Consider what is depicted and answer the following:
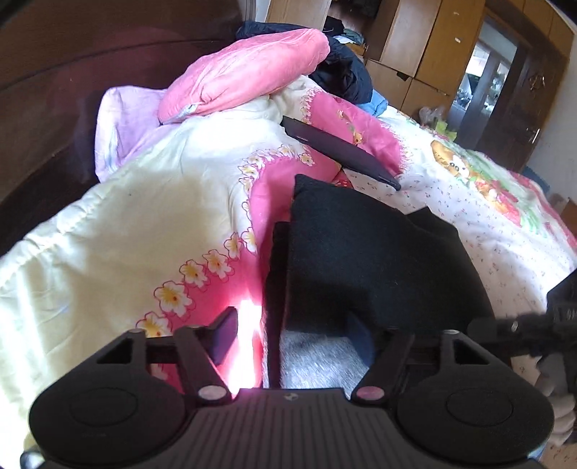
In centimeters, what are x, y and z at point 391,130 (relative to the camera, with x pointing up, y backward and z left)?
(31.2, -62.1, -26.4)

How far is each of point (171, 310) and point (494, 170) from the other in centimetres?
136.9

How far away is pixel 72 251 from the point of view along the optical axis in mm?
156

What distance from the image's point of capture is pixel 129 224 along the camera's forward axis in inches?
7.59

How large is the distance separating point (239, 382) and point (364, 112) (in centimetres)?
73.6

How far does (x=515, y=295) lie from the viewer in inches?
12.28

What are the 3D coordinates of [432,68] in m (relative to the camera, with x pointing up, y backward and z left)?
(1.528, -1.644, -1.199)

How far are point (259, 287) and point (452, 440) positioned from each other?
0.159 meters

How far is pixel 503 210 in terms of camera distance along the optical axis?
23.94 inches

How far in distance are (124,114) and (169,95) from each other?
0.084 metres

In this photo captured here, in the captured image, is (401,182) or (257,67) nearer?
(257,67)

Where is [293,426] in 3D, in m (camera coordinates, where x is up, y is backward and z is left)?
(-0.038, -0.048, -0.001)

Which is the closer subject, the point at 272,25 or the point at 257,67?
the point at 257,67

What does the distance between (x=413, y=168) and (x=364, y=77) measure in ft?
1.243

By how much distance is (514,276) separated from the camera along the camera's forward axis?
1.143ft

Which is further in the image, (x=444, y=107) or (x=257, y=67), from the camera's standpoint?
(x=444, y=107)

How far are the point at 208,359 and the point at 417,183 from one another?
20.91 inches

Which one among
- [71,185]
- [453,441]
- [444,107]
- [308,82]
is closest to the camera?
[453,441]

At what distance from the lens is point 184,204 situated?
0.212m

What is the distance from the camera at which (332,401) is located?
0.184ft

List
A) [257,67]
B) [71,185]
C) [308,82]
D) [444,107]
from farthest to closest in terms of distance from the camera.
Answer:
[444,107]
[308,82]
[257,67]
[71,185]

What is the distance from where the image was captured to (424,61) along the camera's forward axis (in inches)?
63.82

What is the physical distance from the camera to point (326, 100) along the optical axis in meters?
0.598
